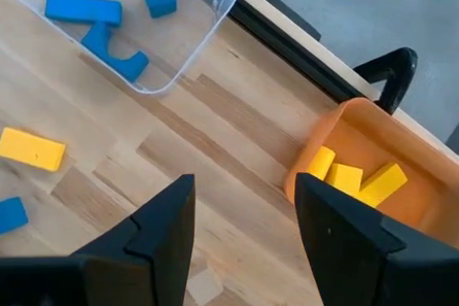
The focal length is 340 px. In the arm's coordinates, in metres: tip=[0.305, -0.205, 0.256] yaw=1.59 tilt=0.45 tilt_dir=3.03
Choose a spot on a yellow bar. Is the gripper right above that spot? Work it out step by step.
Yellow bar: at (31, 149)
Spot straight below the gripper: (212, 167)
Gap right in the image ≈ -0.188 m
Gap up in the image ≈ 0.019 m
Image right, in the arm's axes = (cos(yaw), sin(yaw)) = (cos(1.59), sin(1.59)) = (-0.019, 1.000)
Image up, in the arm's axes = (-sin(yaw), cos(yaw)) = (-1.000, -0.019)
Move = gap right × image right + gap up × image up = -0.188 × (-0.019, 1.000) + 0.019 × (-1.000, -0.019) = (-0.015, -0.188) m
New position = tip + move = (0.305, -0.205) + (-0.015, -0.188) = (0.290, -0.393) m
Distance to move = √((-0.015)² + (-0.188)²) = 0.189 m
Lined up (within 0.02 m)? 0.189 ≥ 0.02, so no
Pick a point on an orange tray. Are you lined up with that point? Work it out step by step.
Orange tray: at (443, 202)
Spot straight below the gripper: (212, 167)
Gap right in the image ≈ 0.274 m
Gap up in the image ≈ -0.042 m
Image right, in the arm's axes = (cos(yaw), sin(yaw)) = (cos(1.59), sin(1.59)) = (-0.019, 1.000)
Image up, in the arm's axes = (-sin(yaw), cos(yaw)) = (-1.000, -0.019)
Move = gap right × image right + gap up × image up = 0.274 × (-0.019, 1.000) + (-0.042) × (-1.000, -0.019) = (0.037, 0.275) m
New position = tip + move = (0.305, -0.205) + (0.037, 0.275) = (0.342, 0.070) m
Distance to move = √(0.037² + 0.275²) = 0.277 m
Lined up (within 0.02 m)? 0.277 ≥ 0.02, so no
